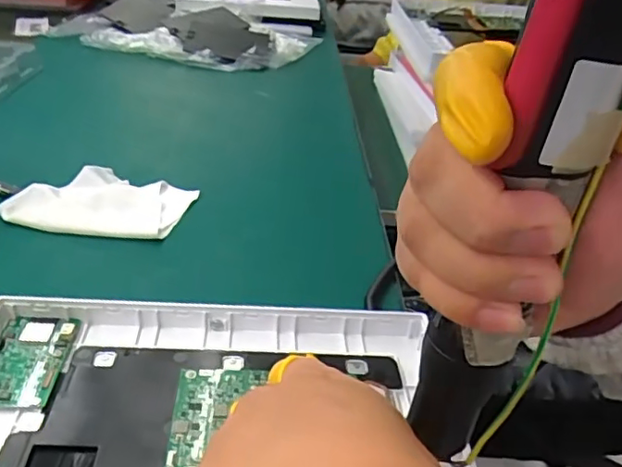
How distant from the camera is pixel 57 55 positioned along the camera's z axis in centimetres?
76.0

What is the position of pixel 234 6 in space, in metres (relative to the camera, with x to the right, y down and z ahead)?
(-0.130, -0.388, 0.973)

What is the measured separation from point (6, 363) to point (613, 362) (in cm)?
30.0

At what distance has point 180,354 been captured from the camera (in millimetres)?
319

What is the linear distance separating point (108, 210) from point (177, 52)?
1.450 ft

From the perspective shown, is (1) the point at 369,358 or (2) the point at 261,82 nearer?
(1) the point at 369,358

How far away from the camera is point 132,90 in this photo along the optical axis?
68.8 centimetres

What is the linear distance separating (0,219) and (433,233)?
0.38 m

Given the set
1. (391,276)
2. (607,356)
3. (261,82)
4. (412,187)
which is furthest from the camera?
(261,82)

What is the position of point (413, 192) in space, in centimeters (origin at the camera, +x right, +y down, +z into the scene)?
(3.4, -1.4, 18.8)

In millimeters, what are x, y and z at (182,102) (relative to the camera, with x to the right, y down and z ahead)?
(-154, -158, 684)

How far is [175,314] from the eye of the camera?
0.34 metres

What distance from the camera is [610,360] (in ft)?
0.82

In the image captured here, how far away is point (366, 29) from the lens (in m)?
2.07

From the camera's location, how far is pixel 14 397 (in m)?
0.29

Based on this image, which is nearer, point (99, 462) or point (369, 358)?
point (99, 462)

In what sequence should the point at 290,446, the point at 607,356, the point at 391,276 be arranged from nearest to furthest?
the point at 290,446 < the point at 607,356 < the point at 391,276

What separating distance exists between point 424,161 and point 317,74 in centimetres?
70.3

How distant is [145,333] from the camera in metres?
0.35

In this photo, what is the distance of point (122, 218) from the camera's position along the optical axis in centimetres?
44.6

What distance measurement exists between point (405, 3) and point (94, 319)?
0.65 m

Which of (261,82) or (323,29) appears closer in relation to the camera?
(261,82)

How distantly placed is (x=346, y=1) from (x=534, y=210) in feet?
6.45
